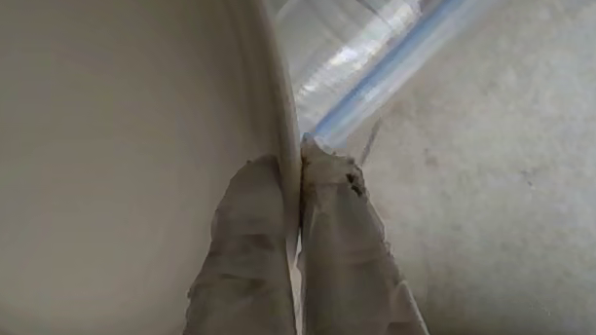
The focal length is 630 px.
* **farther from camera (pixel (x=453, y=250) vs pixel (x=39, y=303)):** Pixel (x=453, y=250)
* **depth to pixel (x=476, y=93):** 63.0 cm
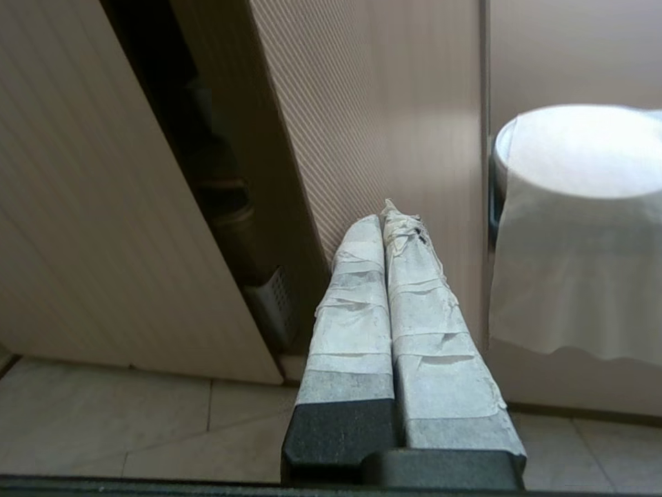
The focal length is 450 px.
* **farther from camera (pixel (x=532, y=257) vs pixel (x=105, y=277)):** Pixel (x=105, y=277)
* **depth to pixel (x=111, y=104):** 59.7 cm
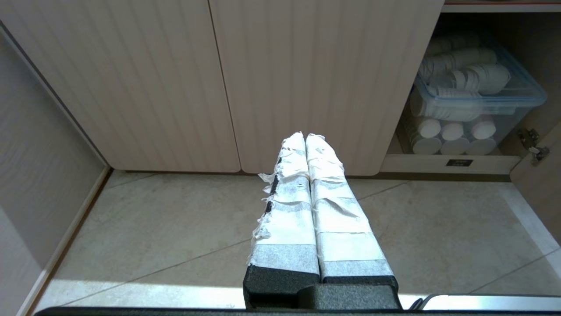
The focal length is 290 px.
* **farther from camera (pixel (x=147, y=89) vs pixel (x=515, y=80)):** Pixel (x=515, y=80)
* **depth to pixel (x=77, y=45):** 58.0 cm
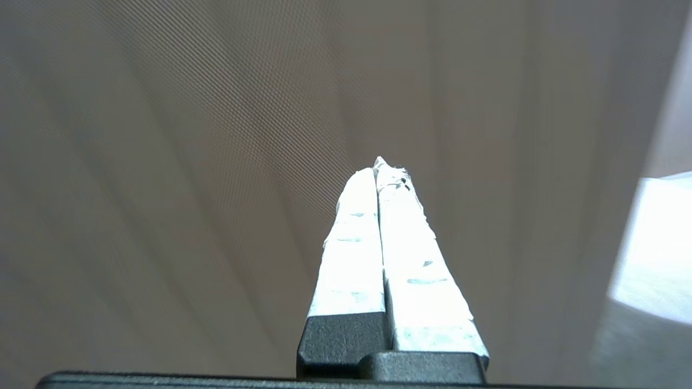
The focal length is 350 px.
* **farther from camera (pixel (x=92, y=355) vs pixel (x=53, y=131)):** Pixel (x=92, y=355)
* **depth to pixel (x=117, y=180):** 26.9 cm
